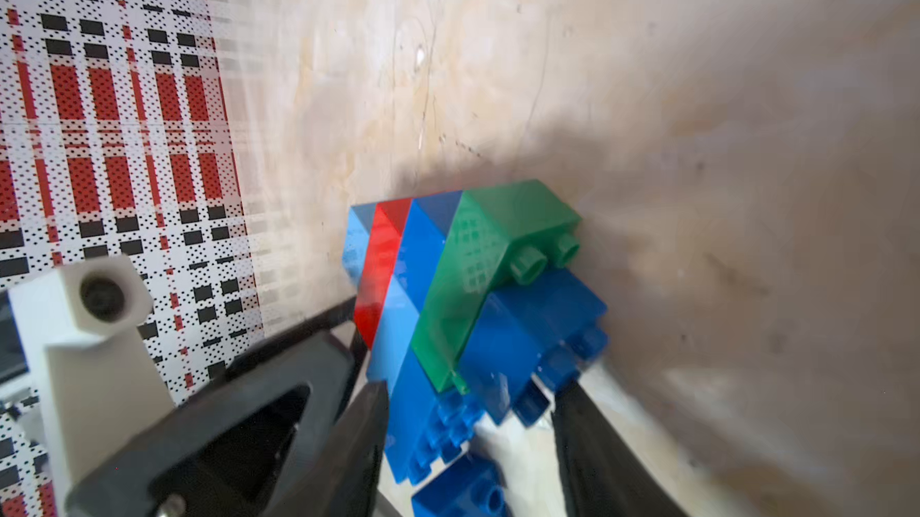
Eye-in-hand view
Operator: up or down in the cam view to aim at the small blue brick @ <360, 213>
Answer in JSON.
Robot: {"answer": "up"}
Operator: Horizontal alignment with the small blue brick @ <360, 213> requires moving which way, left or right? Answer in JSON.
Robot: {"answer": "left"}
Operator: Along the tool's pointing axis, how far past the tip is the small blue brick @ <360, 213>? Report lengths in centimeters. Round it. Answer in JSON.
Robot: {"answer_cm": 7}
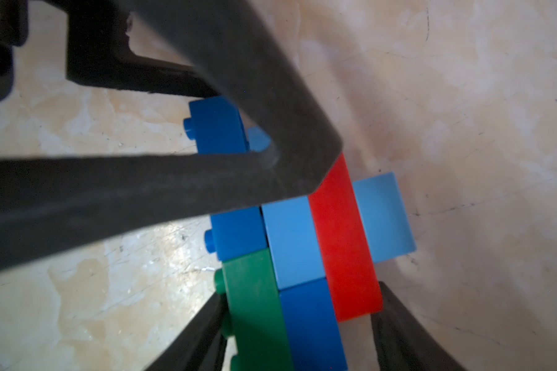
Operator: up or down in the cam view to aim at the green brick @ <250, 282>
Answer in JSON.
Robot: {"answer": "up"}
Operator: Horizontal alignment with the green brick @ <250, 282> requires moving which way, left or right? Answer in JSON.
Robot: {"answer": "left"}
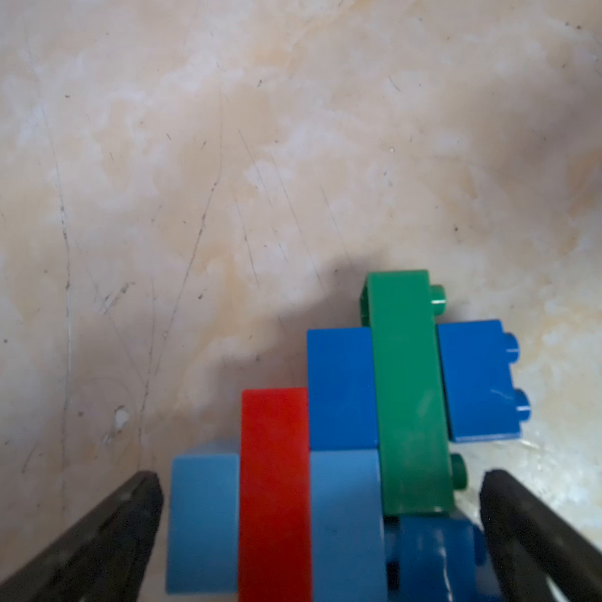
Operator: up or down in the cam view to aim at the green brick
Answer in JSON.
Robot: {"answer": "up"}
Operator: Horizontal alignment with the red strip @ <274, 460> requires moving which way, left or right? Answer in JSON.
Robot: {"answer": "left"}
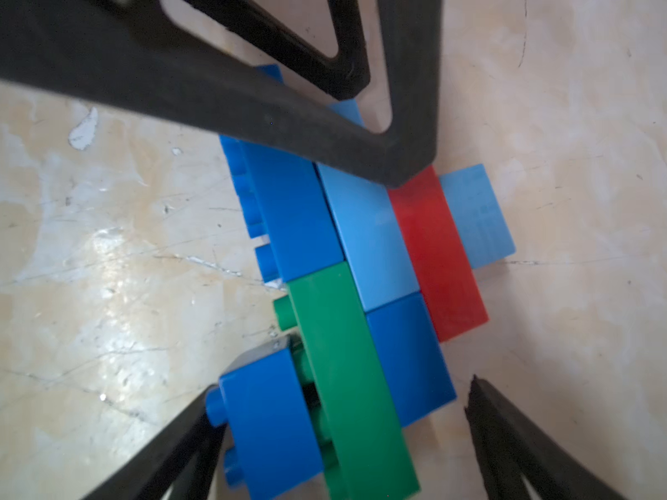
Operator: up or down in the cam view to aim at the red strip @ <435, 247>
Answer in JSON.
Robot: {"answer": "up"}
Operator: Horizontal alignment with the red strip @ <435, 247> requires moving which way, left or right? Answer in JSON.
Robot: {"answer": "right"}
